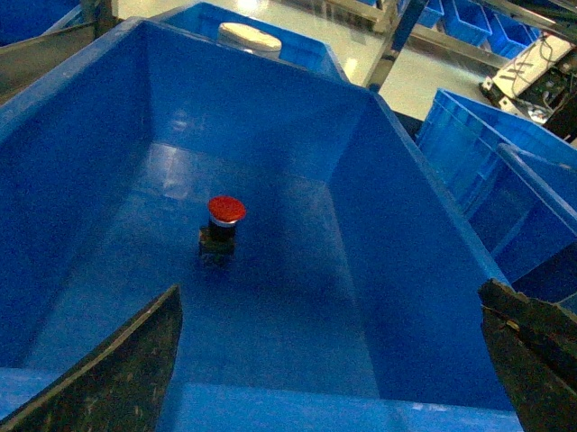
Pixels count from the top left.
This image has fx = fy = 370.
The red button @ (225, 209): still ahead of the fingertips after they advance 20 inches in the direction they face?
No.
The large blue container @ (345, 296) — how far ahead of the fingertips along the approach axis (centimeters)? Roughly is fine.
26 centimeters.
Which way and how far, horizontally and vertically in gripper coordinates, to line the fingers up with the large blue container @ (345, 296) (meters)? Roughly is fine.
0.05 meters to the right, then 0.23 meters down.
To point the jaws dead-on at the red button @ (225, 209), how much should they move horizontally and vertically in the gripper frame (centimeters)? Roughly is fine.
8 centimeters to the left, then 11 centimeters down.
